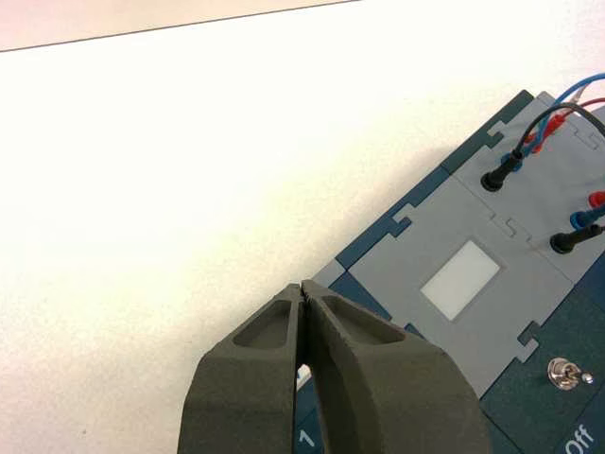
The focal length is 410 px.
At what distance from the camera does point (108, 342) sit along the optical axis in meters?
0.290

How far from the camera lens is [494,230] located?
261 millimetres

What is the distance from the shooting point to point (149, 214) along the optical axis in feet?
1.076

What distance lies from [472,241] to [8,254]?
0.337 m

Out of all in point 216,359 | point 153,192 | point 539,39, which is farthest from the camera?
point 539,39

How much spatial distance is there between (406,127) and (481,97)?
3.39 inches

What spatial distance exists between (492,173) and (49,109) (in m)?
0.365

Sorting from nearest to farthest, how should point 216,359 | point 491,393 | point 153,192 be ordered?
1. point 216,359
2. point 491,393
3. point 153,192

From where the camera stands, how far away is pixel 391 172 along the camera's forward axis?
366mm

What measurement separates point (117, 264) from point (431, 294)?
230 mm

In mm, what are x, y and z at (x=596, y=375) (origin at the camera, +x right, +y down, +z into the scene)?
(162, 82, 236)

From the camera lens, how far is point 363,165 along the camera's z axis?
36.6 centimetres

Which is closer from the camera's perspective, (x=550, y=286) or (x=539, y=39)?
(x=550, y=286)

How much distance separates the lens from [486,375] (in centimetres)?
22.9

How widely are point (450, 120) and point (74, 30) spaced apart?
0.373m

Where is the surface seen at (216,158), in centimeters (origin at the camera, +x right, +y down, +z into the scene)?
(-7.5, -6.0, 35.3)

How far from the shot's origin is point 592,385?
233mm

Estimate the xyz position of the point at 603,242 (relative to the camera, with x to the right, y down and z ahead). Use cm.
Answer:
(18.7, 1.0, 26.6)

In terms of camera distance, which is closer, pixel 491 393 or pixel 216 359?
pixel 216 359

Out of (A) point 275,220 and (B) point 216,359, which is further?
(A) point 275,220

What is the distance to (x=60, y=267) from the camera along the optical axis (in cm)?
30.5

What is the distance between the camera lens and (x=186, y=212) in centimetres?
33.2

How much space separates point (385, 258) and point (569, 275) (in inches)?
4.43
